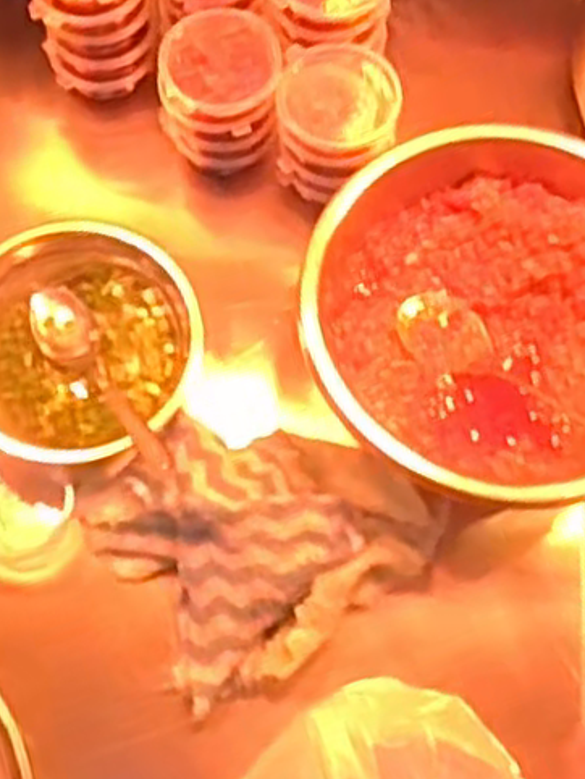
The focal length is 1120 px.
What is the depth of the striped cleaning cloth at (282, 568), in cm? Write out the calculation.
Edges: (172, 680), (421, 495)
True span ≈ 15.6 cm
Apparent span = √((421 − 172)² + (680 − 495)²) = 310 px
Depth = focal length × true span ÷ apparent span = 1120 × 15.6 ÷ 310 = 56.4 cm
